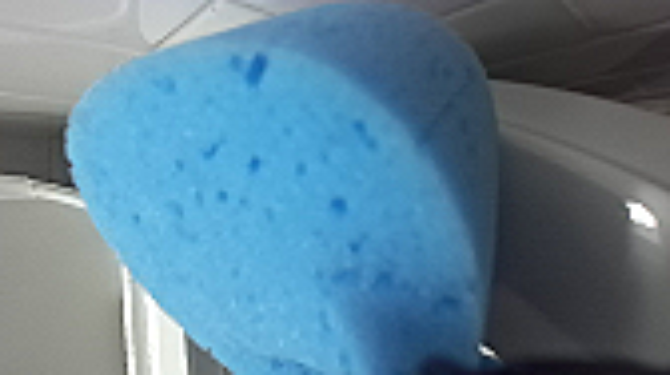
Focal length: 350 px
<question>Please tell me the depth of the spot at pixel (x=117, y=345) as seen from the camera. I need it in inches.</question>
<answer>13.8 in</answer>
